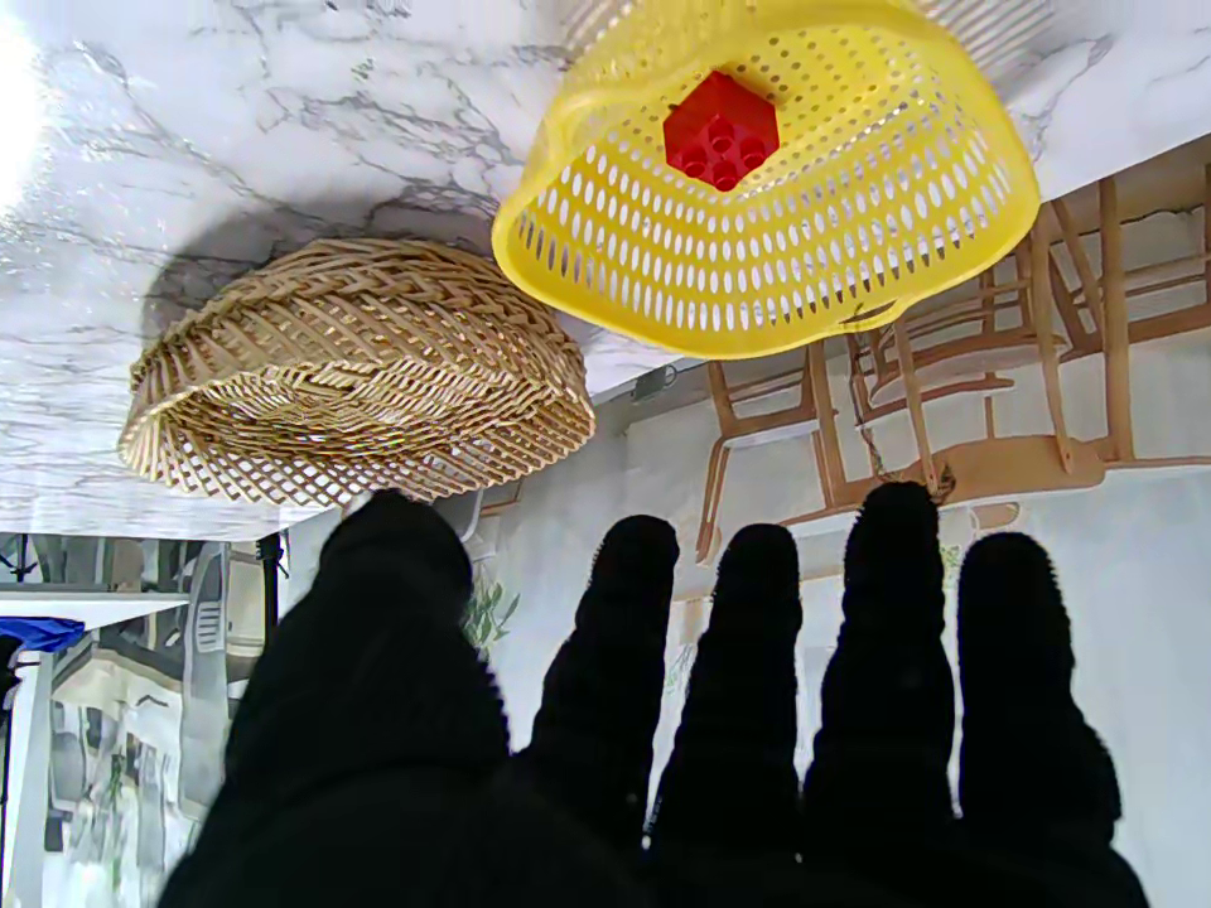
| the red block seen at [719, 128] measured width | 1.5 in |
| the yellow basket seen at [888, 203] or the red block seen at [719, 128] farther away | the yellow basket |
